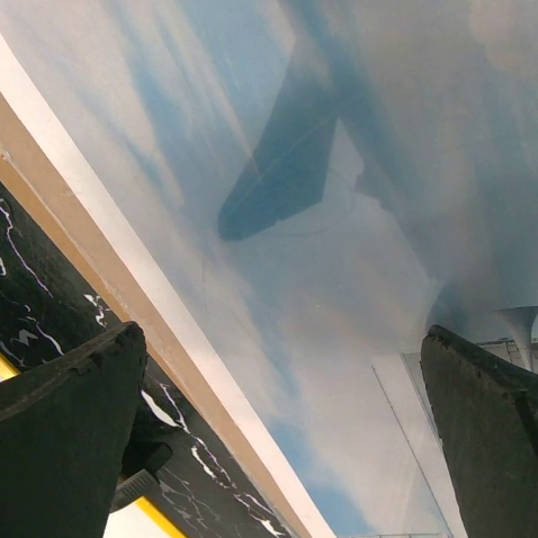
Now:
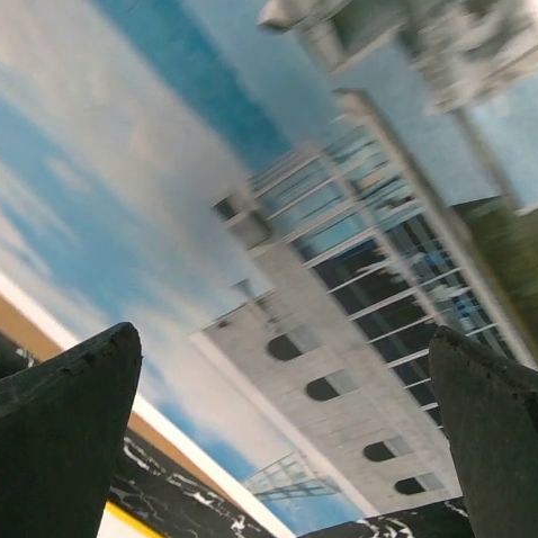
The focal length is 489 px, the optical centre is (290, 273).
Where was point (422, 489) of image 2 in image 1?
out of view
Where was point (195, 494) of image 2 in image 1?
[264, 521]
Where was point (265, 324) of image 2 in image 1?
hidden
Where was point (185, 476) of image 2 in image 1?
[259, 500]
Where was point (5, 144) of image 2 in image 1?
out of view
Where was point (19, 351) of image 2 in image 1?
[89, 297]
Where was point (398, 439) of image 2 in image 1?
out of view
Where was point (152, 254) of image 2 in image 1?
[383, 221]
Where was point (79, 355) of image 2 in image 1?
on the gripper
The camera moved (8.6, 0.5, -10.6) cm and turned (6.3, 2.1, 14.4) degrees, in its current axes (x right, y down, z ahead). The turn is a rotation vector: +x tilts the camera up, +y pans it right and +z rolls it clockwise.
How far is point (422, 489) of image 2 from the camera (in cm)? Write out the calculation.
Match in image 1: out of view, so can't triangulate
Depth by eye ≈ 30.8 cm
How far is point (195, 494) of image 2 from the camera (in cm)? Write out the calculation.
Match in image 1: (264, 521)
Lens distortion: small
Without the rotation = (264, 521) rotated by (-6.3, -2.1, -14.4) degrees = (318, 593)
Shift in x = 318 - 195 = 123 px
Pixels from centre = 318 - 290 = 28 px
Depth = (focal length · move right - pixels from centre · move ahead) / shift = (489 · 8.6 - 28 · (-10.6)) / 123 = (4205.4 - (-296.8)) / 123 = 4502.2 / 123 = 36.6 cm
